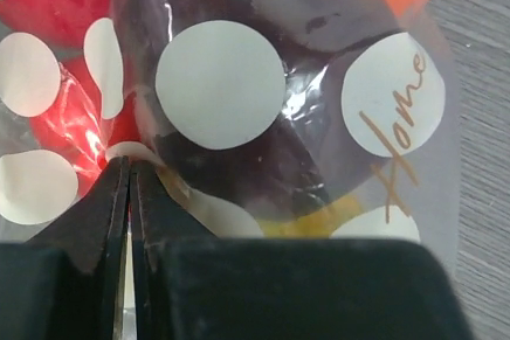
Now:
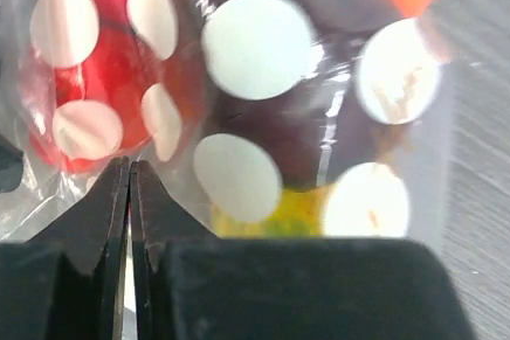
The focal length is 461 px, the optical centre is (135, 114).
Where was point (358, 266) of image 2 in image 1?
on the gripper
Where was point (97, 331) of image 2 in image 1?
on the gripper
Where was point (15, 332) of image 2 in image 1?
on the gripper
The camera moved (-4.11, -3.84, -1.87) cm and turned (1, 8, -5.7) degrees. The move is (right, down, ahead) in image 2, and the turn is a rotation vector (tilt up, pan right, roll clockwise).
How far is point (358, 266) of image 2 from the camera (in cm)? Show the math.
Same point in image 1: it moves with the camera, so can't triangulate
Depth: about 3.3 cm
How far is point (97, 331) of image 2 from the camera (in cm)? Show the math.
Same point in image 1: it moves with the camera, so can't triangulate
Depth: about 5.9 cm
